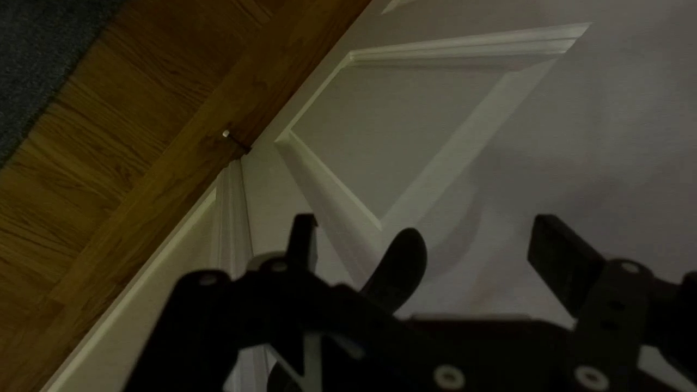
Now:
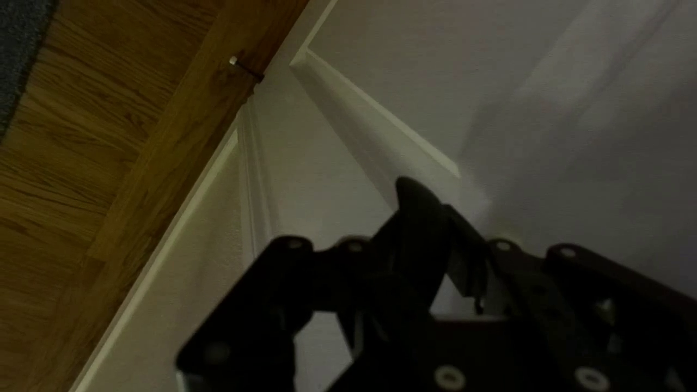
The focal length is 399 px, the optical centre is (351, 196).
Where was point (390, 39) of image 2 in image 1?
[346, 126]
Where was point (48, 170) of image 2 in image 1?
[30, 209]
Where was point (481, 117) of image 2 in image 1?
[390, 184]
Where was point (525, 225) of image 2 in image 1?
hidden
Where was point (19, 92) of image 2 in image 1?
[22, 138]
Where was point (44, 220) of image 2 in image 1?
[14, 257]
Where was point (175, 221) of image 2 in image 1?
[143, 270]
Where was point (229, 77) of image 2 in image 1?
[215, 143]
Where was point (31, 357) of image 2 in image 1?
out of view
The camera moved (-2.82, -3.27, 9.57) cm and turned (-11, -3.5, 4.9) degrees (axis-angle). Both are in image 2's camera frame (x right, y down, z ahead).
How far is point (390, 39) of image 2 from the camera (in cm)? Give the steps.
Match in image 1: (346, 126)
Lens distortion: small
With the camera's turn undone = (346, 126) rotated by (11, 3.5, -4.9) degrees = (361, 43)
Parallax in x = 361 − 390 = -29 px
Pixels from centre = 361 − 351 = 10 px
Depth = (focal length × move right − pixels from centre × move ahead) / parallax = (399 × (-2.82) − 10 × 9.57) / (-29) = (-1125.18 − 95.7) / (-29) = -1220.88 / (-29) = 42.1 cm
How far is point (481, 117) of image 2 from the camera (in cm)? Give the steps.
Match in image 1: (390, 184)
Lens distortion: small
With the camera's turn undone = (390, 184) rotated by (11, 3.5, -4.9) degrees = (412, 101)
Parallax in x = 412 − 481 = -69 px
Pixels from centre = 412 − 351 = 61 px
Depth = (focal length × move right − pixels from centre × move ahead) / parallax = (399 × (-2.82) − 61 × 9.57) / (-69) = (-1125.18 − 583.77) / (-69) = -1708.95 / (-69) = 24.8 cm
